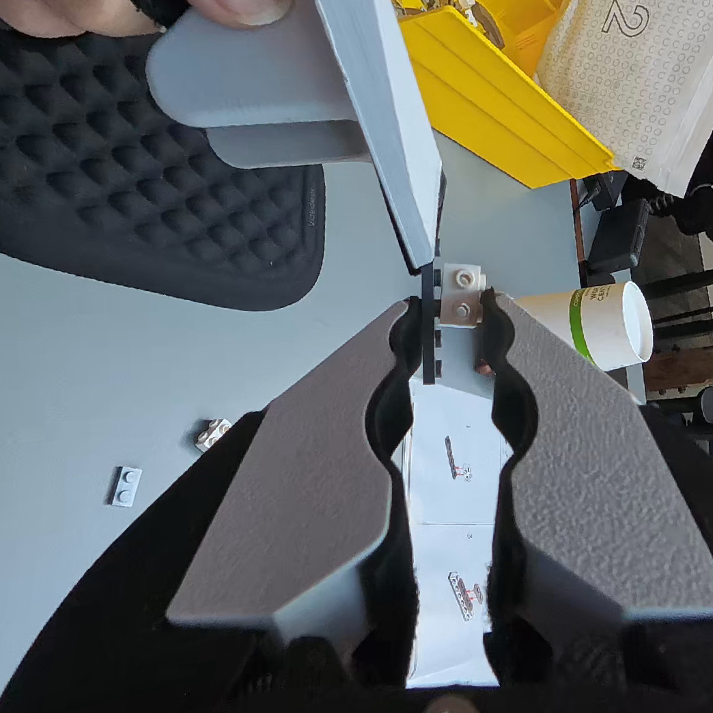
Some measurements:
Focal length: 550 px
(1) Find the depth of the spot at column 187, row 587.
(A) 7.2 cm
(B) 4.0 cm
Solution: (A)
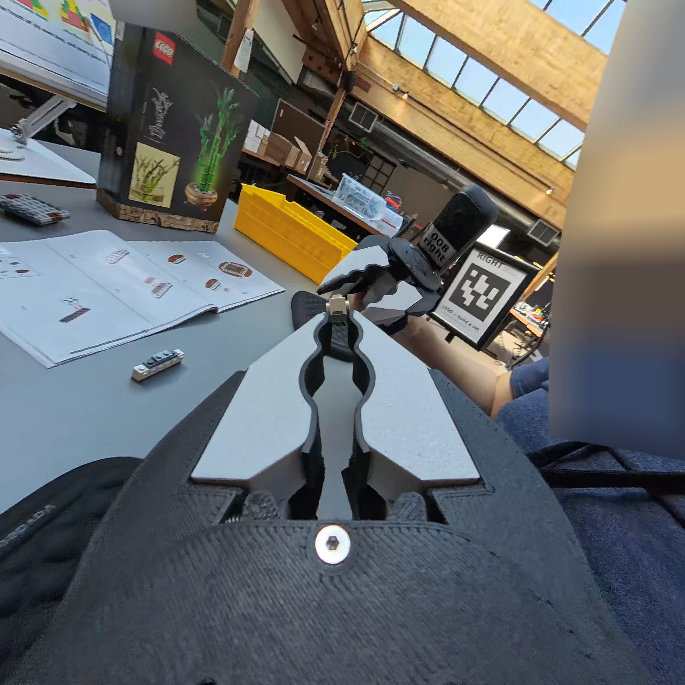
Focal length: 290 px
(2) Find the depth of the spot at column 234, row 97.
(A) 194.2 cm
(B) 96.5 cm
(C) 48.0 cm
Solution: (C)
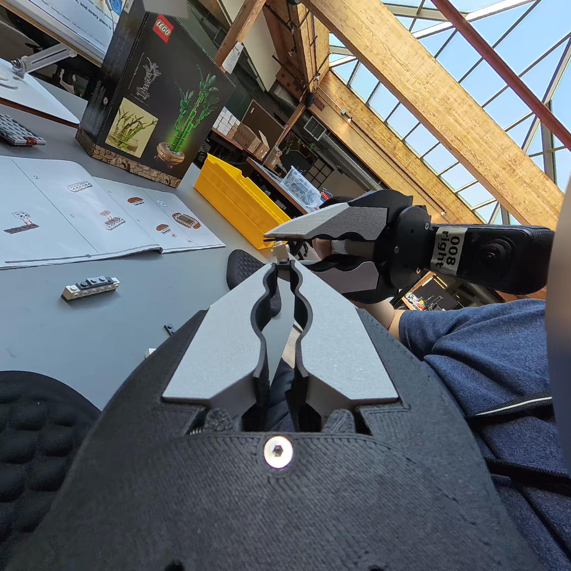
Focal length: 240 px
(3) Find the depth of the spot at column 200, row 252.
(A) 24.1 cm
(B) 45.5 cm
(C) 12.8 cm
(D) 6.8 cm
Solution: (B)
